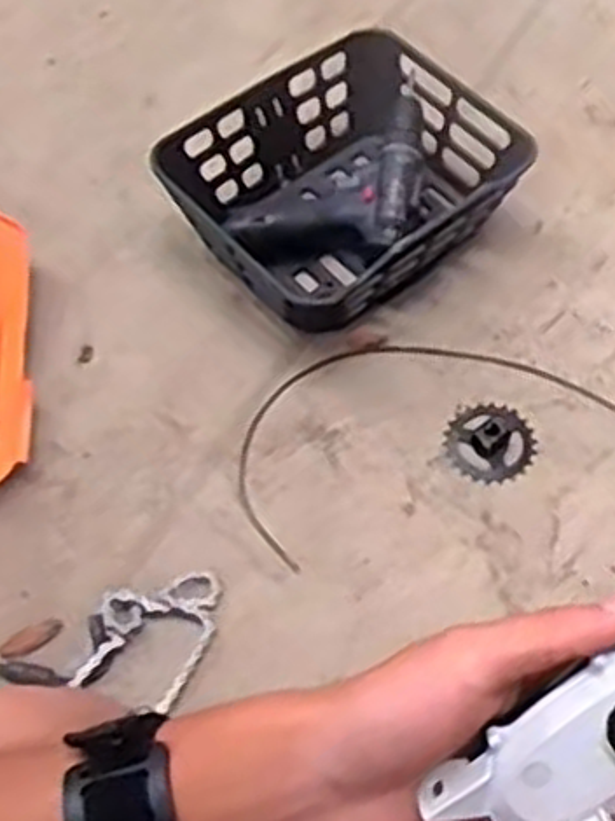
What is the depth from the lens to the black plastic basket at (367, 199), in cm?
117.1
